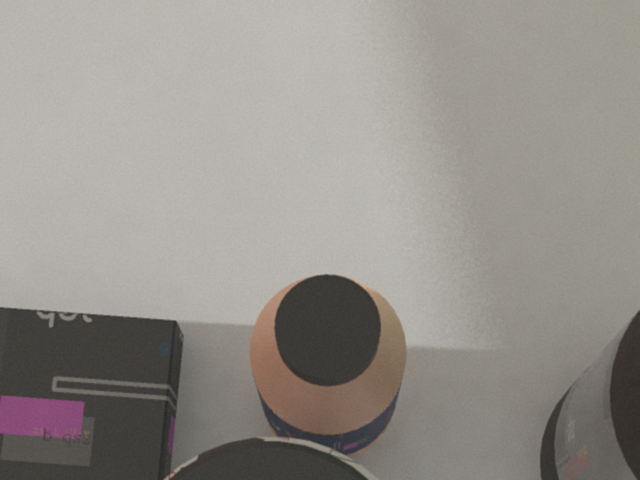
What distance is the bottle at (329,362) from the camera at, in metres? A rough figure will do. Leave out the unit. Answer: 0.45
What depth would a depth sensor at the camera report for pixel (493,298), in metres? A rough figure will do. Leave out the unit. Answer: 0.59
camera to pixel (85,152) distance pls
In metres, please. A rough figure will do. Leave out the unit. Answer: 0.60
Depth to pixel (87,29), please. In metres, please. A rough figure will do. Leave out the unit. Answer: 0.61
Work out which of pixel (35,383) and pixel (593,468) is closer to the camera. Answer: pixel (593,468)
